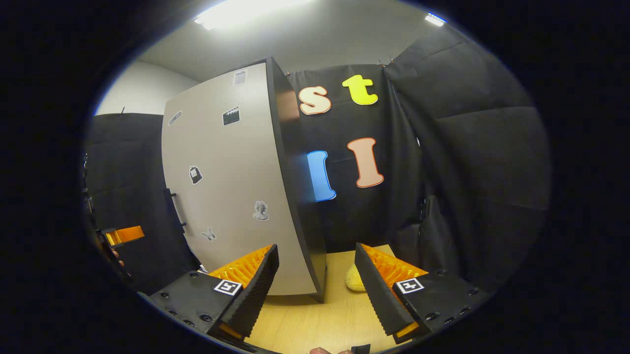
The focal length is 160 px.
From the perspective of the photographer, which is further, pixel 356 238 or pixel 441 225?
pixel 356 238

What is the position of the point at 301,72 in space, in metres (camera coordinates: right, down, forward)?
(-0.090, -0.783, 0.777)

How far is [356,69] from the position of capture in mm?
766

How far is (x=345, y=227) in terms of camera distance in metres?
0.848

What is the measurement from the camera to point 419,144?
683mm

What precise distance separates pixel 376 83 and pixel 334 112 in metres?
0.390

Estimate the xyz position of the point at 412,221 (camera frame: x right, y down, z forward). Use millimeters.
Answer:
(550, 269, 751)

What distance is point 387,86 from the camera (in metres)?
0.754

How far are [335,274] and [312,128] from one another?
0.831m

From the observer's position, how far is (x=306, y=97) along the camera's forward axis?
79.0 centimetres

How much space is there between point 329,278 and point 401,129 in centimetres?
93.0

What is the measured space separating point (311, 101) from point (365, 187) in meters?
0.628

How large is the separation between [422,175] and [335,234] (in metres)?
0.616

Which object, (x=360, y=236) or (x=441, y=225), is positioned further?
(x=360, y=236)

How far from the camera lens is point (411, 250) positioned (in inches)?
28.63

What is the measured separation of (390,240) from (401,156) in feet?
1.897

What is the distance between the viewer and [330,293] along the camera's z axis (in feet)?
1.458

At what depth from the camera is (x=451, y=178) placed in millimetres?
489

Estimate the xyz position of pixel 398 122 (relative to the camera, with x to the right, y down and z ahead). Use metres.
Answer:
(0.475, -0.381, 0.755)

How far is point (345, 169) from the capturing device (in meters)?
0.825
